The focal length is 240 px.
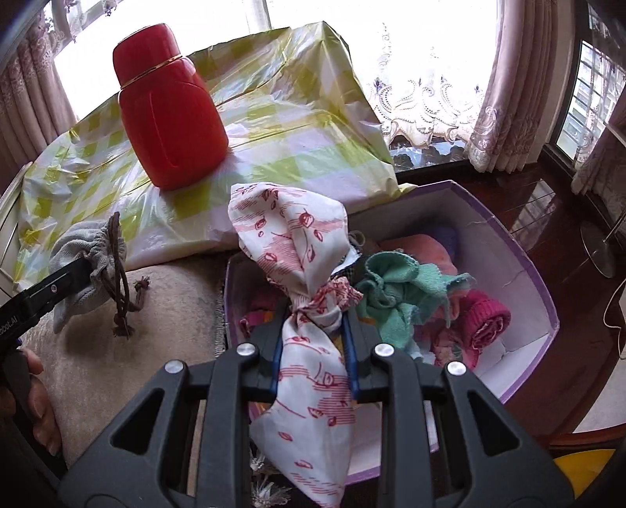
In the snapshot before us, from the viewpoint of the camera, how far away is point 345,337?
92 millimetres

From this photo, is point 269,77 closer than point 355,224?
No

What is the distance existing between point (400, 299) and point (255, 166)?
0.769 ft

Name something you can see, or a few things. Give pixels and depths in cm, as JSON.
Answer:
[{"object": "red flask", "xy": [168, 125], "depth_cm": 21.2}, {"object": "knotted red-print cloth", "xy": [297, 250], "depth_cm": 10.2}]

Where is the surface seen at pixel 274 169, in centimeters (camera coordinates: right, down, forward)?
(-5.1, -9.0, 28.0)

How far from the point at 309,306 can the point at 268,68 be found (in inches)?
23.25

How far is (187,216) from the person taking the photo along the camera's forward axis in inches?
9.98

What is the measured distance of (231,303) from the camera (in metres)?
0.224

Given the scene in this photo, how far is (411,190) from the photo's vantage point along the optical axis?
26.6cm

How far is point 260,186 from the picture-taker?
116mm

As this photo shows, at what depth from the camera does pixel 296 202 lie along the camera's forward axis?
107 millimetres

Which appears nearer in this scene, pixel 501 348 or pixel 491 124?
pixel 501 348

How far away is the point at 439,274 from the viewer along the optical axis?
0.231 meters

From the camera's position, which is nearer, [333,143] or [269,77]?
[333,143]

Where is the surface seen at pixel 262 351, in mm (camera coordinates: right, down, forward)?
(-19, 39, 80)

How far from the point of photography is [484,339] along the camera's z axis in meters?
0.220

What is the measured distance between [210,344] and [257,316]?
0.202ft

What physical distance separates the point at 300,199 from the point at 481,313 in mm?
249
